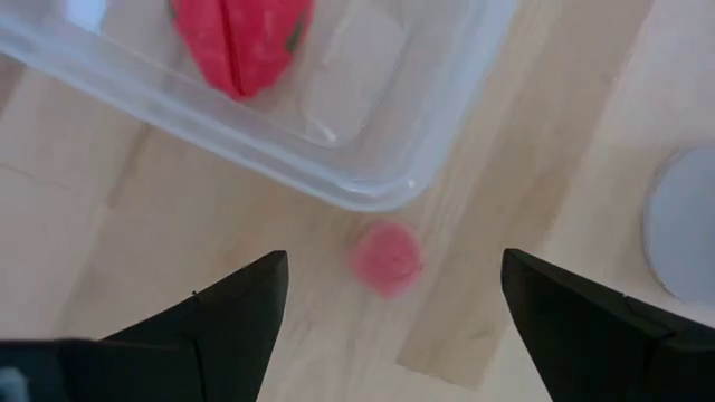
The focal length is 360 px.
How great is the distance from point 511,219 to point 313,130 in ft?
0.35

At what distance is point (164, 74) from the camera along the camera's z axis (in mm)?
143

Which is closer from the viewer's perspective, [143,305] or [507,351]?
[143,305]

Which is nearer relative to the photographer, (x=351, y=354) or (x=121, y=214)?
(x=121, y=214)

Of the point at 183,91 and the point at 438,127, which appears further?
the point at 183,91

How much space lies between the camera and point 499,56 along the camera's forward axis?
17.5 cm

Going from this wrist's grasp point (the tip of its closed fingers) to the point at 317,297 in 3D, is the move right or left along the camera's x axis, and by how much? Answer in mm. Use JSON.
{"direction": "left", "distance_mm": 29}

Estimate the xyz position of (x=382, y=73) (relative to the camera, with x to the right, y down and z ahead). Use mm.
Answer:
(10, -59, 163)

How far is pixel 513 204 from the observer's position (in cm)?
18.0

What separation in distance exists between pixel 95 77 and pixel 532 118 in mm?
194

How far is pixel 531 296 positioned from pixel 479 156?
9.9 centimetres

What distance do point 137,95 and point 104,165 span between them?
0.03 meters

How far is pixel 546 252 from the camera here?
0.609 ft

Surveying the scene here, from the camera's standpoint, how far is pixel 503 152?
17.8 centimetres

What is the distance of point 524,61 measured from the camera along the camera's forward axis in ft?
0.58

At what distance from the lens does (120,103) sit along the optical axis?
14.1cm

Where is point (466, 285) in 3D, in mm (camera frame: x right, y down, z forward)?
(53, 40, 178)

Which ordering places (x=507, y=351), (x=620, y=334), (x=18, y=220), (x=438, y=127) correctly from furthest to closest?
(x=507, y=351) > (x=18, y=220) > (x=438, y=127) > (x=620, y=334)

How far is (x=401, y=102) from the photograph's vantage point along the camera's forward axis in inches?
6.53

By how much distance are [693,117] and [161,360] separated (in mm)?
271

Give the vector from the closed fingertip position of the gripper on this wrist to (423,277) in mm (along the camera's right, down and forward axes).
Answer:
(20, 17, 64)

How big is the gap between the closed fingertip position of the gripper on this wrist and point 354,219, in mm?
57

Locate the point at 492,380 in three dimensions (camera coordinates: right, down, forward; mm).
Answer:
(68, 91, 184)

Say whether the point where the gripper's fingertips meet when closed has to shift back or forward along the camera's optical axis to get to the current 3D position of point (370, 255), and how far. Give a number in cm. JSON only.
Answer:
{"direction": "forward", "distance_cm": 3.8}

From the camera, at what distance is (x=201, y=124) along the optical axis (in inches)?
5.81

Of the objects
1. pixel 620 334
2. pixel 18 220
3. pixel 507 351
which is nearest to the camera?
pixel 620 334

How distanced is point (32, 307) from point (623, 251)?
0.28m
